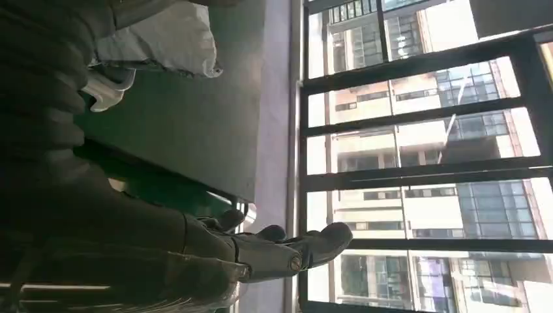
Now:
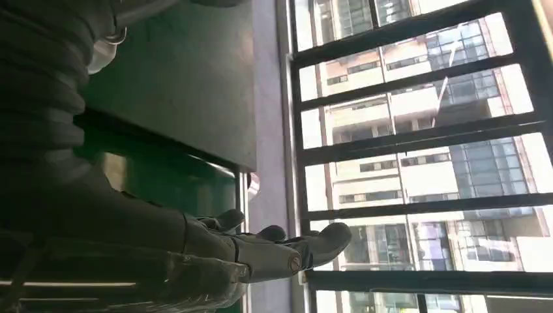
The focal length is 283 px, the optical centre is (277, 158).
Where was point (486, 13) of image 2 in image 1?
[494, 56]
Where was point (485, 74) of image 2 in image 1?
[494, 112]
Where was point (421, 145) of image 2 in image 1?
[426, 180]
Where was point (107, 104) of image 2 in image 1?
[110, 138]
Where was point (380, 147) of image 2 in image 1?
[384, 179]
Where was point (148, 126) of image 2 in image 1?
[148, 159]
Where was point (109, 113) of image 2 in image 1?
[110, 146]
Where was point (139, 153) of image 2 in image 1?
[137, 182]
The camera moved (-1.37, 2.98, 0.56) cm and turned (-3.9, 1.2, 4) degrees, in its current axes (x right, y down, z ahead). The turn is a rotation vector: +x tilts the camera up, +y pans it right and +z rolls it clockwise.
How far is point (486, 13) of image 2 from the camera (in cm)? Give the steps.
Match in image 1: (494, 56)
Lens distortion: small
Without the rotation = (494, 56) rotated by (3.9, -1.2, -4) degrees = (482, 20)
Shift in y = 20 − 13 = 7 px, too small to triangulate
Depth by eye ≈ 226.0 cm
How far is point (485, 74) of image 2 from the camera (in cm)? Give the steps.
Match in image 1: (494, 112)
Lens distortion: small
Without the rotation = (494, 112) rotated by (3.9, -1.2, -4) degrees = (484, 78)
Shift in y = 78 − 74 = 4 px, too small to triangulate
Depth by eye ≈ 219.5 cm
